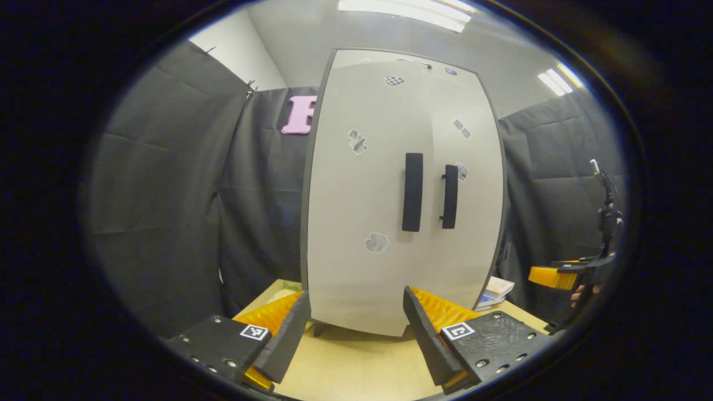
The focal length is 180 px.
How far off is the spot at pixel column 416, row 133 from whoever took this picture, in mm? 330 mm
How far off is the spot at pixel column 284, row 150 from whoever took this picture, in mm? 944 mm
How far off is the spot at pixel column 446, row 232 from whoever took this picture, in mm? 325 mm
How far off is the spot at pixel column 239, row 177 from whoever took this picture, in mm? 894 mm
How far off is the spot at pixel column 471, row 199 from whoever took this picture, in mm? 330 mm
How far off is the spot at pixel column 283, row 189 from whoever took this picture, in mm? 930 mm
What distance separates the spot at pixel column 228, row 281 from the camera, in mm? 835 mm
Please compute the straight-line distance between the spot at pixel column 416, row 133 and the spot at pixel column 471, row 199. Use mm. 198 mm
